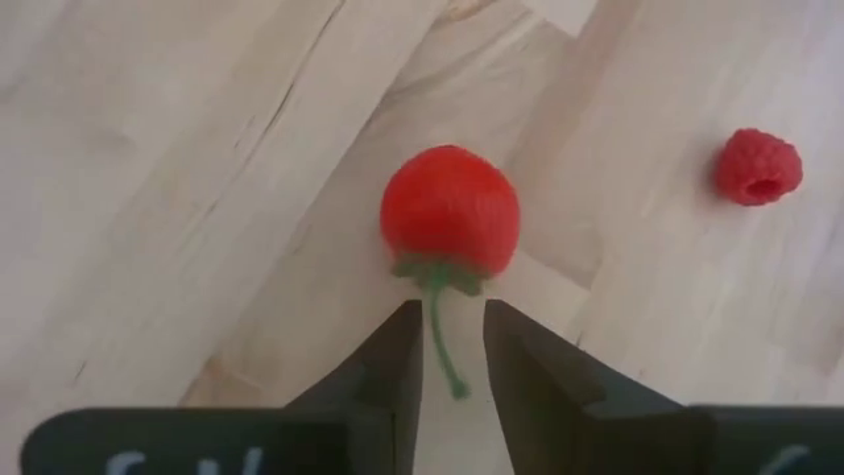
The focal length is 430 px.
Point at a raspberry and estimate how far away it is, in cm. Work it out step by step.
Location: (760, 166)
Edges: (742, 204), (775, 138)
Size in the image = √((775 - 742)² + (204 - 138)²) = 74 px
Physical size ≈ 2.3 cm
Depth = focal length × physical size / size in the image = 430 × 2.3 / 74 = 13.4 cm
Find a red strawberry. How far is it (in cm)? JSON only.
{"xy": [450, 205], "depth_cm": 11.6}
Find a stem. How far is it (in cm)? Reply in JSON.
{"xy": [458, 387], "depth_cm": 13.3}
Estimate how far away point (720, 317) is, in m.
0.149
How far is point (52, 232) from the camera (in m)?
0.123
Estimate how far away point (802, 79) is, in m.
0.169
